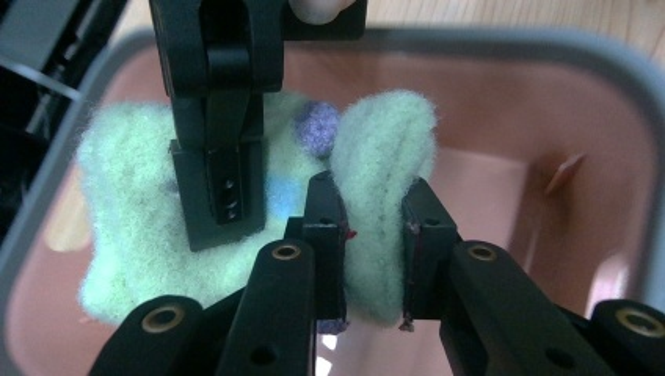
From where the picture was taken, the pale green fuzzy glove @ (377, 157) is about nine centimetres away.
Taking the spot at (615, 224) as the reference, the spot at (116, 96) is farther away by eleven centimetres.
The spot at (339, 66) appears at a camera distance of sixteen centimetres.
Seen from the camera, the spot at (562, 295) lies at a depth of fourteen centimetres.
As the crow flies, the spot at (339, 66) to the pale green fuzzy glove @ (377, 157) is eight centimetres.
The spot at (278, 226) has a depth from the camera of ten centimetres.
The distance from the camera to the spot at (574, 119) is twelve centimetres.
